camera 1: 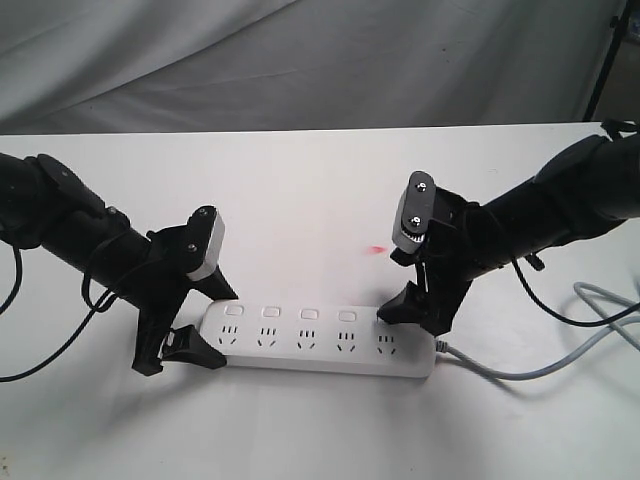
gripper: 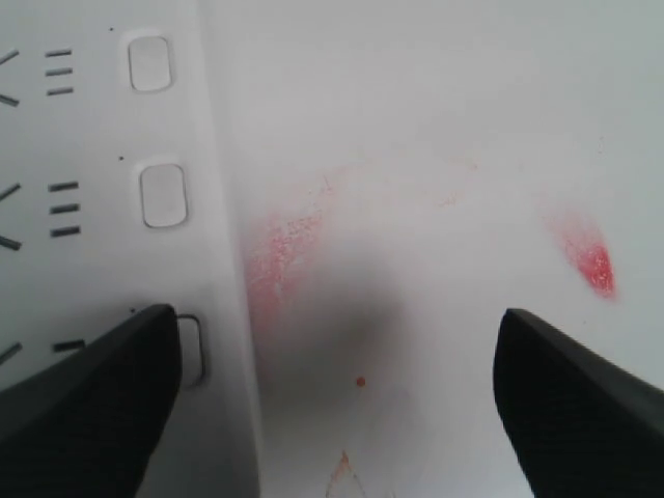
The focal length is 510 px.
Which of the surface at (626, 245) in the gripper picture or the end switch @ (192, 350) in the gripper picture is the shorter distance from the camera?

the end switch @ (192, 350) in the gripper picture

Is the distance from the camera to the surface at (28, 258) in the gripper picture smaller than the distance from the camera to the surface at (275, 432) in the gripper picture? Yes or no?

yes

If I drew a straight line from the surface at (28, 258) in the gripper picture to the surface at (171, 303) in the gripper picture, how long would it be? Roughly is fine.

~4 cm

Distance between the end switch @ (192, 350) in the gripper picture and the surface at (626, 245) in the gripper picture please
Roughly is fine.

~14 cm

